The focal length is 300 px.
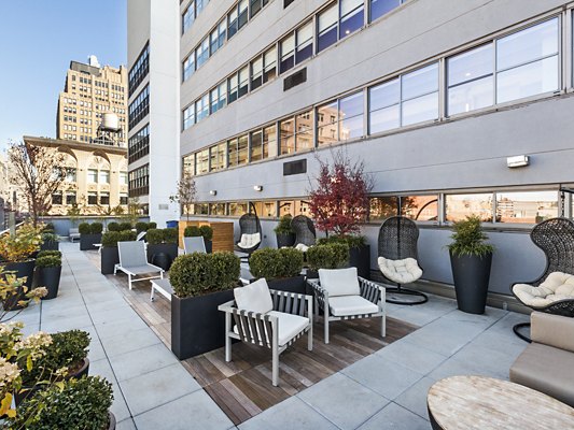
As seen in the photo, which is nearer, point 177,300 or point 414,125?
point 177,300

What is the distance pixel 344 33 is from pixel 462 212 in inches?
254

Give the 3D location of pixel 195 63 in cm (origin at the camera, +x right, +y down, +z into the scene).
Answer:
(-558, -920, 1820)

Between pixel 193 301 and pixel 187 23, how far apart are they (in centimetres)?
2085

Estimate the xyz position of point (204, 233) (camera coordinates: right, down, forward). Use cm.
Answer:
(-312, 71, 1122)

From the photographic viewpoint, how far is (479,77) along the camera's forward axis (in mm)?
6484

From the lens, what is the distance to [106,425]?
5.56 feet

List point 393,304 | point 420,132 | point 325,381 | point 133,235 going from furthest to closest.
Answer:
point 133,235 → point 420,132 → point 393,304 → point 325,381

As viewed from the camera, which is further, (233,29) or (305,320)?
(233,29)

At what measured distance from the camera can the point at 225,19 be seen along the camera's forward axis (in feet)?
49.7

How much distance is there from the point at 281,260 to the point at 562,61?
6.02 meters

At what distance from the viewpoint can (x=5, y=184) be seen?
1552cm

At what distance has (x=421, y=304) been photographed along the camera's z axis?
6.18 metres

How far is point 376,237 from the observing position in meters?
8.25

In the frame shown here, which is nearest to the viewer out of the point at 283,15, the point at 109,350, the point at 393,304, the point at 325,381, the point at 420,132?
the point at 325,381

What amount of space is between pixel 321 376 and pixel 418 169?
5682mm

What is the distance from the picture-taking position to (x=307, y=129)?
10.8 meters

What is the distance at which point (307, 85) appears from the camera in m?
10.6

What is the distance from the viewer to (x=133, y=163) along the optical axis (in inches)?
1023

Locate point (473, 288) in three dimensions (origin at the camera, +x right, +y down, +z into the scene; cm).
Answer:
(338, 134, 553)

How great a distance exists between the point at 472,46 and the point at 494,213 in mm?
3609

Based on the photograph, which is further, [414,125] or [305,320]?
[414,125]

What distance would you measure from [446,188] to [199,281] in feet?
19.0
